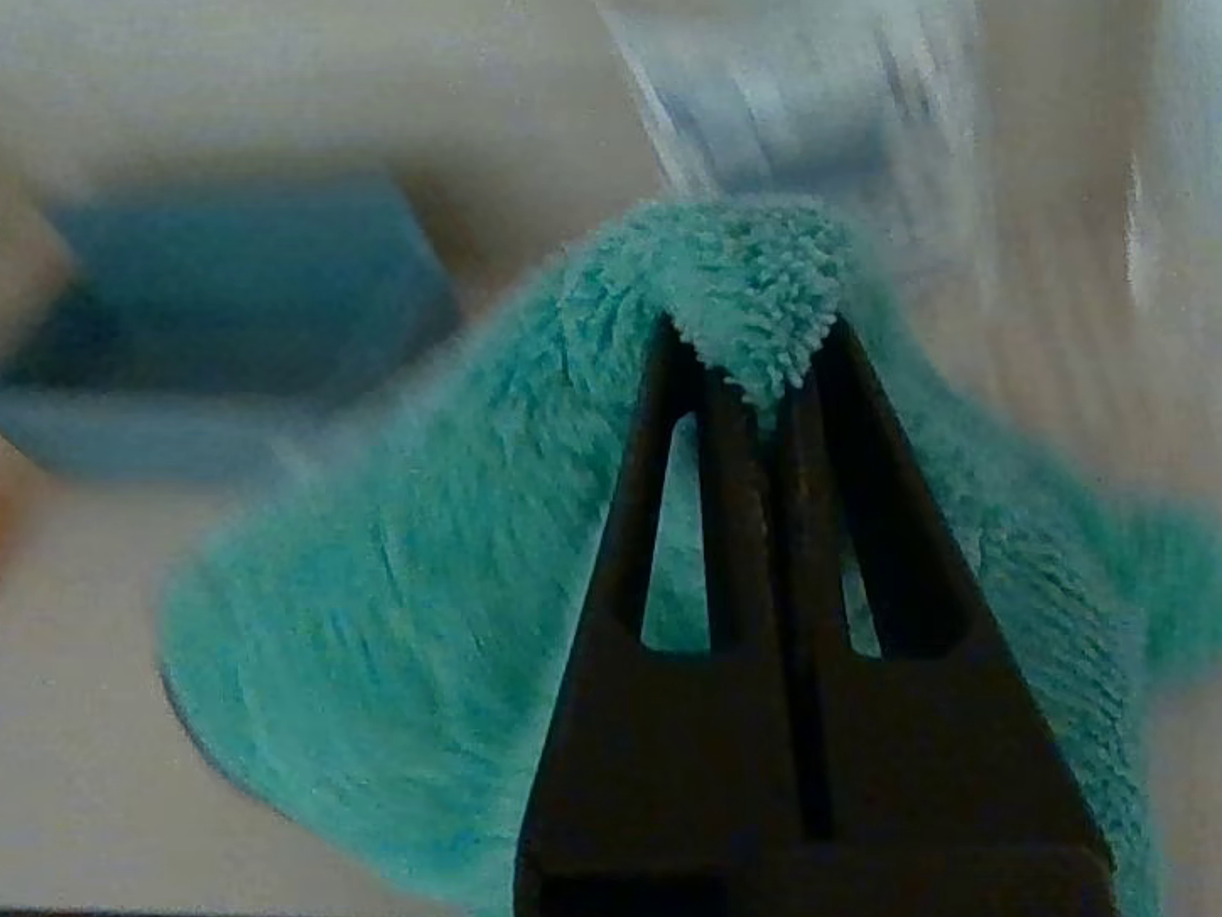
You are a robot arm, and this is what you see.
For my lab report, what is the width of the blue box, in centimeters? -> 7
